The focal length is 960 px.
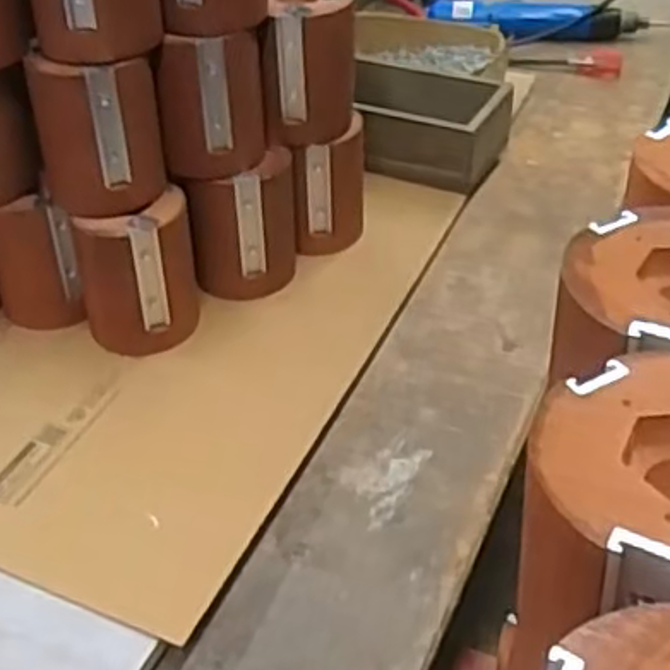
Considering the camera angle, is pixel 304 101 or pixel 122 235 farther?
pixel 304 101

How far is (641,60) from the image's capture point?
1010mm

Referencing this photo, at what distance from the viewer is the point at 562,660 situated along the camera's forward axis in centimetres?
21.4

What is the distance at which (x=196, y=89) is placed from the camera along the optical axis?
0.62 metres

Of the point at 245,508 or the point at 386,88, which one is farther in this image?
the point at 386,88

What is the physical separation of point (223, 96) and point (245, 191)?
0.224 feet

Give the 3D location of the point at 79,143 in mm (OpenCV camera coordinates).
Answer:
(-162, -121, 585)

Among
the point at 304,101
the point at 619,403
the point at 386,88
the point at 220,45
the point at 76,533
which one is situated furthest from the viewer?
the point at 386,88

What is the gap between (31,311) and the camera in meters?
0.68

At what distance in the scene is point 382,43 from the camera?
99.7 centimetres

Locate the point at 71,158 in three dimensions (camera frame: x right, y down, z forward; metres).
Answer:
(-0.171, -0.114, 0.600)

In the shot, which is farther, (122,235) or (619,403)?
(122,235)

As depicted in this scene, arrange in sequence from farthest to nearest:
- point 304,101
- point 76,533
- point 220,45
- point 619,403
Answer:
point 304,101
point 220,45
point 76,533
point 619,403

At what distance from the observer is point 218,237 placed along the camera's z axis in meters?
0.68

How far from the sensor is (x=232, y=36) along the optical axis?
60.5cm

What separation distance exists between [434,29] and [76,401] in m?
0.60

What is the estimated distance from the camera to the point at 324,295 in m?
0.72

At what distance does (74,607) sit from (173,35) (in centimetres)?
35.0

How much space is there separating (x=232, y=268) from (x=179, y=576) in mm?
248

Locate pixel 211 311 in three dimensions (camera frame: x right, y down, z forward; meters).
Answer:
(-0.091, -0.018, 0.697)

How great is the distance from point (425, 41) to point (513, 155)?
0.20 metres

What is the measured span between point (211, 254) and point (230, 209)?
4.1cm

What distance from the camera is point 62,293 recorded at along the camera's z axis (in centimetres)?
67.5
